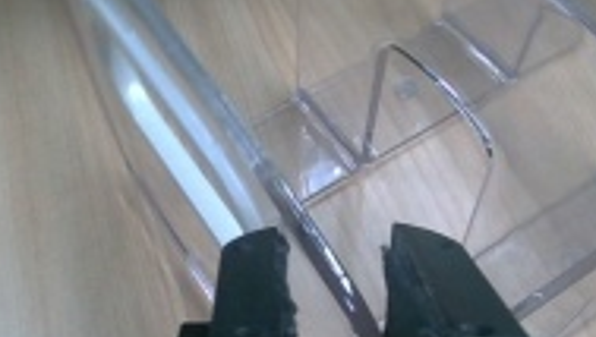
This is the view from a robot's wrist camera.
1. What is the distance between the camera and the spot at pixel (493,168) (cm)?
27.8
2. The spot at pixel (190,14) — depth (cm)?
33.3
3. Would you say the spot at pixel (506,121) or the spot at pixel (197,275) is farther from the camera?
spot at pixel (506,121)
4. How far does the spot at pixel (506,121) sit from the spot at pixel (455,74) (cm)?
3.2
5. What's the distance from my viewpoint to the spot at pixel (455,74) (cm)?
30.7
